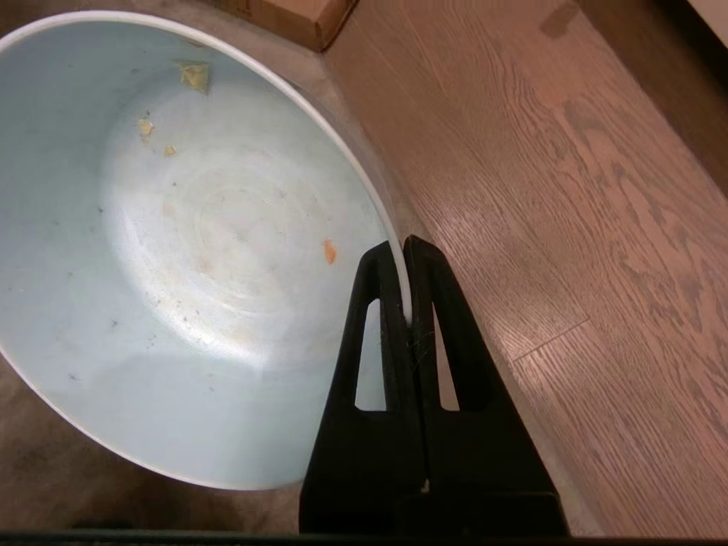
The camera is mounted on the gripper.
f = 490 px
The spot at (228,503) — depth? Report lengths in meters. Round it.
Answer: ~0.64 meters
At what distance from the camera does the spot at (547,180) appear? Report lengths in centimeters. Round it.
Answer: ~75 centimeters
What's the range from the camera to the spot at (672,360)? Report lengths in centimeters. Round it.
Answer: ~69 centimeters
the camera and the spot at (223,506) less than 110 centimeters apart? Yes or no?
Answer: yes
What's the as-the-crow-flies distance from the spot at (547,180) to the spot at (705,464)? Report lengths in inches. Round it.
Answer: ~18 inches
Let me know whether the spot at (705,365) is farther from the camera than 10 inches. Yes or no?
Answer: yes
